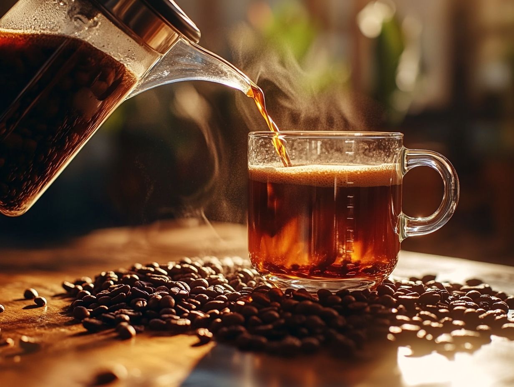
What's the spatial distance between the glass mug at column 336, row 207 and the stream of pouring coffee at column 270, row 122 in cm? Format: JSON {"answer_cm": 7.7}
What's the spatial distance between the mug handle at column 447, row 192 and the carafe spout at column 192, row 69 in cm? Format: JSON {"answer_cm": 15.8}
What's the spatial distance between the foam crema layer at column 328, row 175 and the point at column 269, row 271 in cm? Format: JSON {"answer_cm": 6.2}
What's the spatial distance between the point at column 7, row 138 and the point at column 89, row 114 in cm? Format: JSON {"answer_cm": 4.2}
Is the stream of pouring coffee at column 270, row 122 in excess of 90 cm from the lens? Format: JSON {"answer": false}
does the glass mug at column 336, row 207 exceed 60 cm in distance from the camera
Format: JSON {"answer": false}
the depth at the foam crema layer at column 328, row 175 in cm? Format: JSON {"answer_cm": 44.3}
Is distance camera to the carafe spout at column 192, row 69 smaller than 30 cm? Format: JSON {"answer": false}
